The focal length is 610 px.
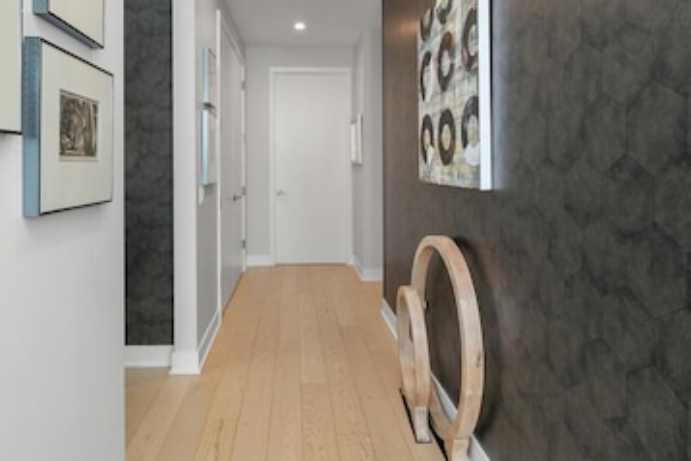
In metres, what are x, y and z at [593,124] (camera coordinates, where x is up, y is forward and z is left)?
(0.25, 1.44, -0.58)

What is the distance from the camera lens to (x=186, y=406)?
2971 millimetres

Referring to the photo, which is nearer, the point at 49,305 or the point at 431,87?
the point at 49,305

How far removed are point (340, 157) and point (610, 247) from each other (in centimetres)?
540

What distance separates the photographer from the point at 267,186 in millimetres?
6590

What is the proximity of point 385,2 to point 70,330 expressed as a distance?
3531 mm

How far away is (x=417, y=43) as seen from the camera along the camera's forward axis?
3111mm

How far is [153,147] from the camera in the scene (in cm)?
335

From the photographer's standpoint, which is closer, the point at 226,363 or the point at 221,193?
the point at 226,363

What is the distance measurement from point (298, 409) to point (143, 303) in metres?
1.13

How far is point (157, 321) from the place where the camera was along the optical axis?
347cm

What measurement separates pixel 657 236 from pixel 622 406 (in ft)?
1.30

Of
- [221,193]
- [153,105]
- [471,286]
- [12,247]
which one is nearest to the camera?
[12,247]

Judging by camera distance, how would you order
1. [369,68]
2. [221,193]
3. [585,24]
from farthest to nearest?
[369,68], [221,193], [585,24]

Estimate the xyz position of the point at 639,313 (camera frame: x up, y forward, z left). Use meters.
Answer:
(-0.16, 1.31, -0.60)

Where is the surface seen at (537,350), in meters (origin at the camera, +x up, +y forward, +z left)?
(-0.34, 1.84, -0.55)

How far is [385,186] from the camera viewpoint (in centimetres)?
458

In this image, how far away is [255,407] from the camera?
2959 millimetres

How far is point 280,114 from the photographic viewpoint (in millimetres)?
6540

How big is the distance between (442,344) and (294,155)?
4.02 m

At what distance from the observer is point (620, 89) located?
1315mm

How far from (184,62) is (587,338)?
2.48 meters
